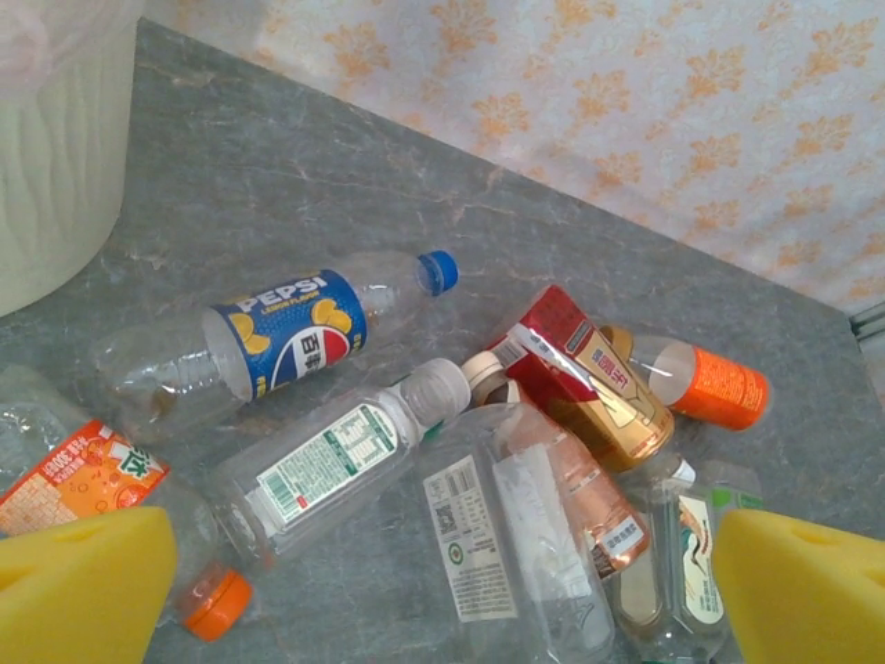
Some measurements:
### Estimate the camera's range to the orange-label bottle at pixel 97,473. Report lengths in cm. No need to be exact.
23 cm

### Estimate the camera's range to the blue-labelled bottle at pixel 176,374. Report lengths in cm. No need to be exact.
27 cm

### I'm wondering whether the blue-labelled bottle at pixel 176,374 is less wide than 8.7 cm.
Yes

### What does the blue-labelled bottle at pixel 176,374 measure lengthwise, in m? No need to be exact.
0.23 m

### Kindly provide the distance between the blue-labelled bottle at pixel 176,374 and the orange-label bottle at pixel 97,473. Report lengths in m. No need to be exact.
0.06 m

